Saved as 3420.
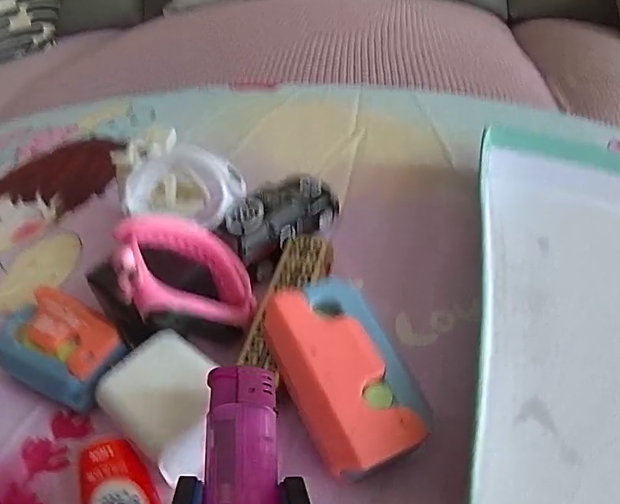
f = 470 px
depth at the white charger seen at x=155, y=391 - 15.0 cm
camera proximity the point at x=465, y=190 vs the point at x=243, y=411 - the point at x=243, y=411
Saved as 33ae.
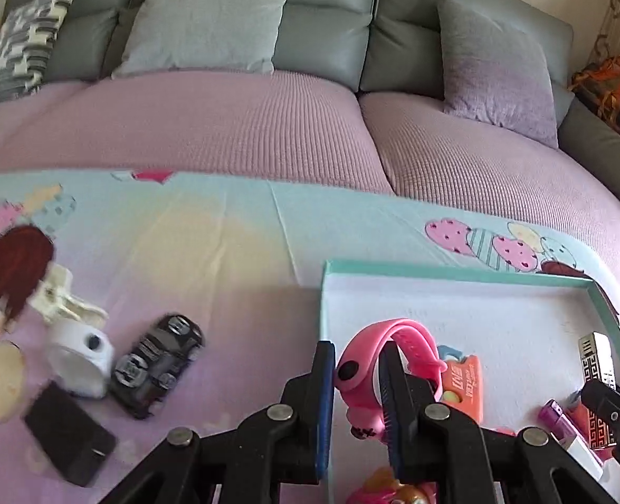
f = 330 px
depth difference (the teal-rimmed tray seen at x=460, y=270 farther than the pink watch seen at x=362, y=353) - 12.8 cm
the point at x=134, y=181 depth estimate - 31.4 cm
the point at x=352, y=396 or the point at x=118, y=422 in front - the point at x=352, y=396
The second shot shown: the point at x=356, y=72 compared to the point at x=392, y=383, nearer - the point at x=392, y=383
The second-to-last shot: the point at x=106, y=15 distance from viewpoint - 97.0 cm
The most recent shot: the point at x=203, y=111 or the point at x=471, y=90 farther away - the point at x=471, y=90
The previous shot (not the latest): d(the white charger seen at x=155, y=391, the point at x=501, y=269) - 16.0 cm
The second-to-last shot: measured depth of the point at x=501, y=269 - 20.7 cm
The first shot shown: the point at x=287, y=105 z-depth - 36.3 cm
